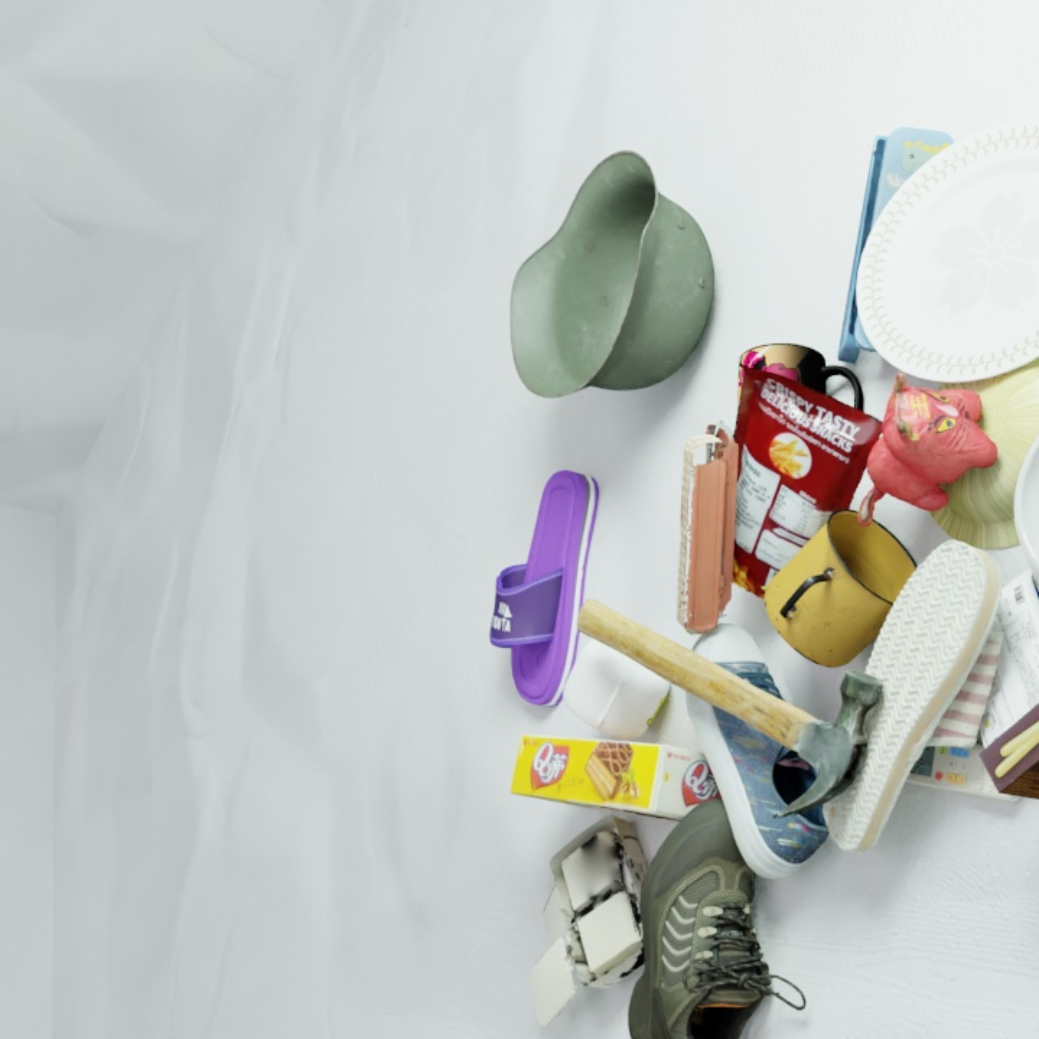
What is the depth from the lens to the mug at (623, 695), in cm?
129.6
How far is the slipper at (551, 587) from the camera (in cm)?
148.2
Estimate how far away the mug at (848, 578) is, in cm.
108.7
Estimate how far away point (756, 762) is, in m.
1.10
